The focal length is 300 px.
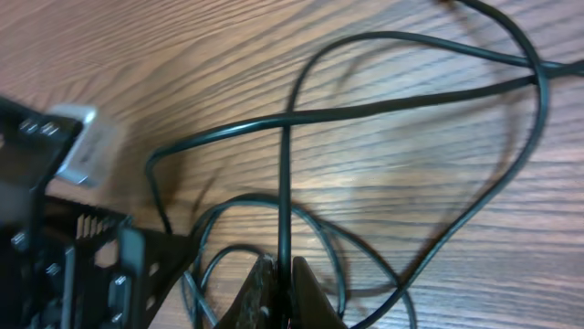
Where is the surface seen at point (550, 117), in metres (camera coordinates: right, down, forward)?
(0.136, -0.024, 0.153)

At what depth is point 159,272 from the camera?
18.4 cm

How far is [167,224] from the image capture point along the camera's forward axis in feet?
0.818

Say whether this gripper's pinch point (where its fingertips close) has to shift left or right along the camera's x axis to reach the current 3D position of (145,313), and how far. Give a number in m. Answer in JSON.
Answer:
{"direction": "left", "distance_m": 0.082}

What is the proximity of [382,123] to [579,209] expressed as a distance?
0.107 metres

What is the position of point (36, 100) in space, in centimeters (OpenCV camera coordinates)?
(-27.7, -6.8, 32.0)

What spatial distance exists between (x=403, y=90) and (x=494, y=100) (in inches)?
1.89

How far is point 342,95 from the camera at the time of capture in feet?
0.636

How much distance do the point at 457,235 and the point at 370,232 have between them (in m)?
0.050

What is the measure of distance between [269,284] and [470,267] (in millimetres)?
147

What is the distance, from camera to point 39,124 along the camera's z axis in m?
0.157

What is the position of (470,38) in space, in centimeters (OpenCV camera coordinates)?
(10.2, -7.0, 16.6)

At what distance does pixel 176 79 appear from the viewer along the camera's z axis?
245mm

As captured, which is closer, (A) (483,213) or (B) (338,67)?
(A) (483,213)

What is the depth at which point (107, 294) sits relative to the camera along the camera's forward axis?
0.158m

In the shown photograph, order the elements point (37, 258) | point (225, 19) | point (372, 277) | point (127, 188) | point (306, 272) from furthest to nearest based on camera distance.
point (127, 188) > point (225, 19) > point (372, 277) > point (37, 258) > point (306, 272)

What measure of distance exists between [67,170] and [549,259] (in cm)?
25.6

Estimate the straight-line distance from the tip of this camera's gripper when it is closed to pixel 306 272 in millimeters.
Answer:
17

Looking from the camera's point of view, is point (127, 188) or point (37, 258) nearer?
point (37, 258)

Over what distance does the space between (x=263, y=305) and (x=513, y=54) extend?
0.597 feet

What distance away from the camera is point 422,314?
0.583 feet

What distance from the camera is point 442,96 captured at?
17.2 cm

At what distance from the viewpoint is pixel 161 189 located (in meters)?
0.253

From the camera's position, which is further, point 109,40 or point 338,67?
point 109,40

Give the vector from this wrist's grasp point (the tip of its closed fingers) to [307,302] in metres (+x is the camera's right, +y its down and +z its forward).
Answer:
(0.004, -0.005, -0.031)

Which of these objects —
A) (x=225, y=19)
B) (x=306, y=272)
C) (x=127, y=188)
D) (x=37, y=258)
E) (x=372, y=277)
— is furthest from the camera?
(x=127, y=188)

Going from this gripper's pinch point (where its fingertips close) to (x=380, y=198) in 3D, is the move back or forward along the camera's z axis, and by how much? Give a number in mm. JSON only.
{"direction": "forward", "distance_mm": 91}
